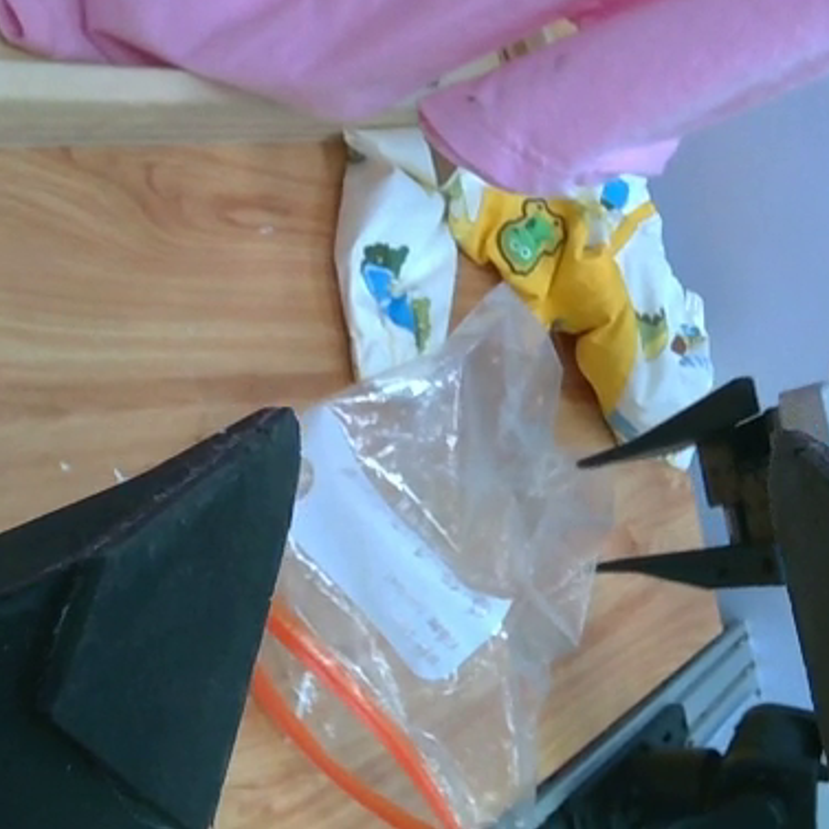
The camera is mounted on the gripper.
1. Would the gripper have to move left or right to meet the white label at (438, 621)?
Left.
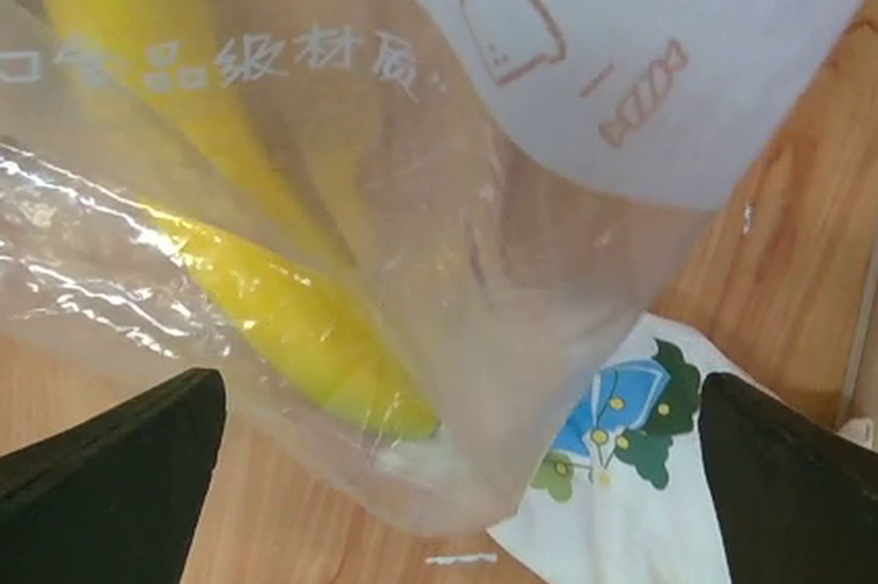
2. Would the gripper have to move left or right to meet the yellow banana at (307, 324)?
Left.
